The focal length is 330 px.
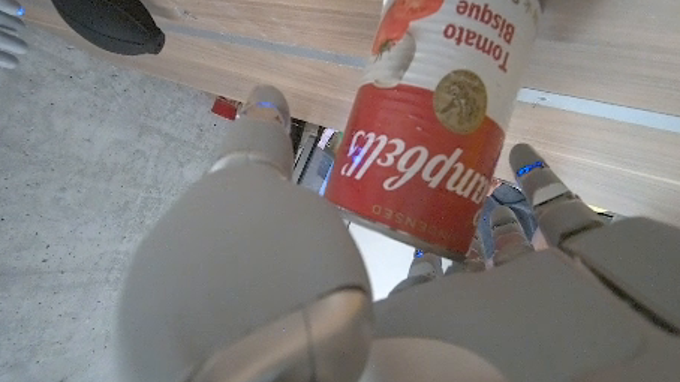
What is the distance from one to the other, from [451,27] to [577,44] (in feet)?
0.235

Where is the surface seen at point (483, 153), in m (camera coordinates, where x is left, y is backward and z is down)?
(-0.053, -0.118, -0.013)

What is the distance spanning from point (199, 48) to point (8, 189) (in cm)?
68.8

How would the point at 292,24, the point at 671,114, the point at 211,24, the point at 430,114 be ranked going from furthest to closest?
1. the point at 211,24
2. the point at 292,24
3. the point at 671,114
4. the point at 430,114

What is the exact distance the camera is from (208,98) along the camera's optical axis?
112.4 cm

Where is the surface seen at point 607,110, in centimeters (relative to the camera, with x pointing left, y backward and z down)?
(-15.4, -18.1, -4.3)

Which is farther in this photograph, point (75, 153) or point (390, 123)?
point (75, 153)

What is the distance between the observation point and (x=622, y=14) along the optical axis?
118 millimetres

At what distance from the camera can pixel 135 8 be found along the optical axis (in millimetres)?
291

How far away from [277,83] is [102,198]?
793 mm

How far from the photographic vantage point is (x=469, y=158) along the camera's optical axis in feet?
0.380

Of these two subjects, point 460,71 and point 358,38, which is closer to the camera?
point 460,71

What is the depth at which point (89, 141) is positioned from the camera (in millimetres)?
870

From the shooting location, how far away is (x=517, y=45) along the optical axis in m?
0.119

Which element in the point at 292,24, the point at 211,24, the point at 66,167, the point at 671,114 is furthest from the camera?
the point at 66,167

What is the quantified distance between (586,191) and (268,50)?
35.7cm

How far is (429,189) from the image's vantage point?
0.371ft

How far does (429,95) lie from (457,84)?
0.011 metres

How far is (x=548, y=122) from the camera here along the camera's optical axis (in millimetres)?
225

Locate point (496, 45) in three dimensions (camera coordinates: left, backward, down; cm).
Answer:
(-5.6, -11.5, -4.8)

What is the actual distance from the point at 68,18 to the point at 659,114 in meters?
0.416

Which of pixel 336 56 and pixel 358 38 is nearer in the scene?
pixel 358 38

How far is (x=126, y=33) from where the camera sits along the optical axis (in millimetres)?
287
